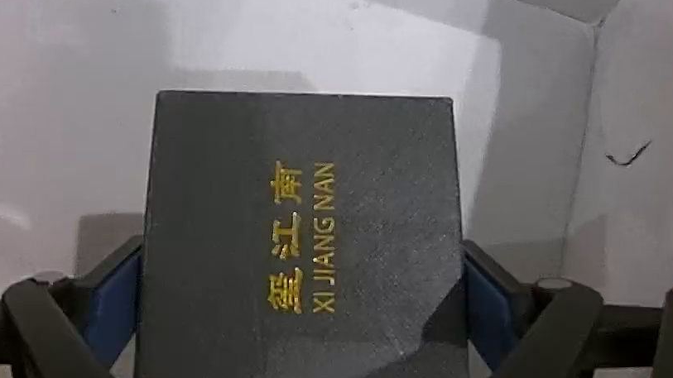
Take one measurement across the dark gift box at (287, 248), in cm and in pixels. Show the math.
Actual size ≈ 6.2 cm
Edge pixels: (144, 245), (461, 252)
Apparent size = √((461 − 144)² + (252 − 245)²) = 317 px
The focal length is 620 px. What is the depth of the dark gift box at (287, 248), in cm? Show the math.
Distance from the camera = focal length × actual size ÷ apparent size = 620 × 6.2 ÷ 317 = 12.1 cm
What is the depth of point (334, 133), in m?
0.125
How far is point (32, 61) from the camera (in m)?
0.270
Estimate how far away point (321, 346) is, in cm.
11.1
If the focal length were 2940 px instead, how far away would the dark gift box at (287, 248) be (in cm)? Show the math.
Distance from the camera = focal length × actual size ÷ apparent size = 2940 × 6.2 ÷ 317 = 57.5 cm
